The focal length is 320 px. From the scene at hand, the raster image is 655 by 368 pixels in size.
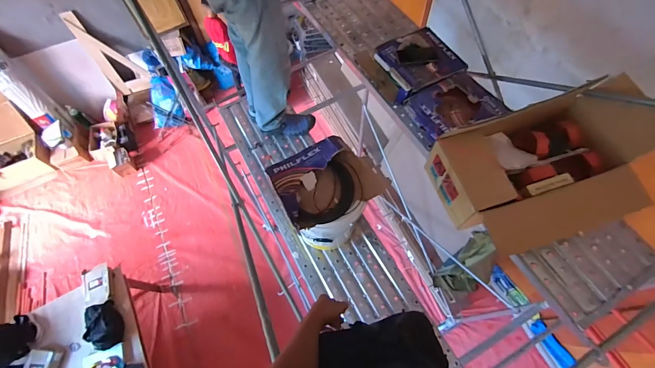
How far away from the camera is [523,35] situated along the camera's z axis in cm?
195.8

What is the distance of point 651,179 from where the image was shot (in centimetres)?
167.4

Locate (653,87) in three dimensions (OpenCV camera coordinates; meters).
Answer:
(1.542, -0.456, 1.515)

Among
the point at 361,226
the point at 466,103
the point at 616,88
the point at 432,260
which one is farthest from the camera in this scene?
the point at 432,260

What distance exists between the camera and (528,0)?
1.85 metres

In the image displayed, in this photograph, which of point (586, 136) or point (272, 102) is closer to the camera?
point (586, 136)

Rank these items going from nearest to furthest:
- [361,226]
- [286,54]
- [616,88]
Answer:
1. [616,88]
2. [286,54]
3. [361,226]

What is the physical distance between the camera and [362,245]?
4.751ft

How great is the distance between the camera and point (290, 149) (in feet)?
5.59

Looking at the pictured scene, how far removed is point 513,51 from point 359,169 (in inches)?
64.07

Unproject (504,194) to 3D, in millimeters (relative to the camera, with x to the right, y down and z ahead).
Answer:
(487, 28, 881)

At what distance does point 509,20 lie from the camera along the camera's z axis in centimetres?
202.3

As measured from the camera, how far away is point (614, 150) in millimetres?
965

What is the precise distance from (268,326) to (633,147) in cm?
112.6

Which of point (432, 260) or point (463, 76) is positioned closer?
point (463, 76)

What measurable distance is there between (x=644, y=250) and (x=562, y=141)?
400mm

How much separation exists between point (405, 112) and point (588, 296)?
2.656 ft

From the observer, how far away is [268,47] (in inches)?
46.64

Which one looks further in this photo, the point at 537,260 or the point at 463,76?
the point at 463,76

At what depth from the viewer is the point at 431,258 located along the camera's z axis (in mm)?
2753

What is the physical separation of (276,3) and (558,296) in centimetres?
129.6

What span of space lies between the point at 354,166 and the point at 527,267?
627mm

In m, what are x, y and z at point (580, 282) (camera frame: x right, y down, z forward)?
(0.754, 0.293, 0.955)
